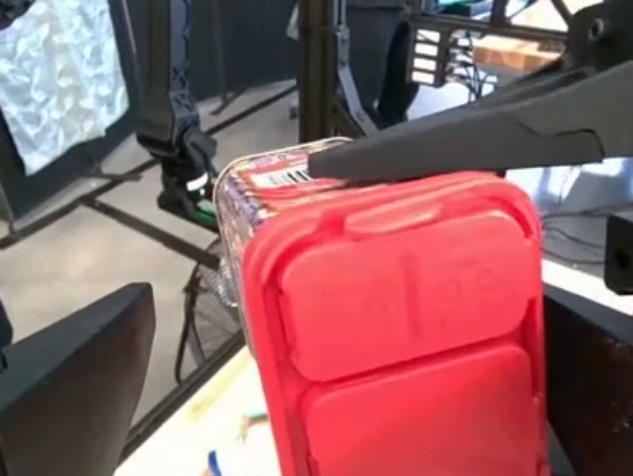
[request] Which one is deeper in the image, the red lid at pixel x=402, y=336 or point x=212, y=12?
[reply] Point x=212, y=12, it's more distant.
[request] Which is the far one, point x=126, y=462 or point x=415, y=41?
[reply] Point x=415, y=41, it's more distant.
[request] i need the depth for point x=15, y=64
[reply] Point x=15, y=64 sits about 2.031 meters away.
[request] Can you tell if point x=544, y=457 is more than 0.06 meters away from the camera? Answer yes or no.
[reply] yes
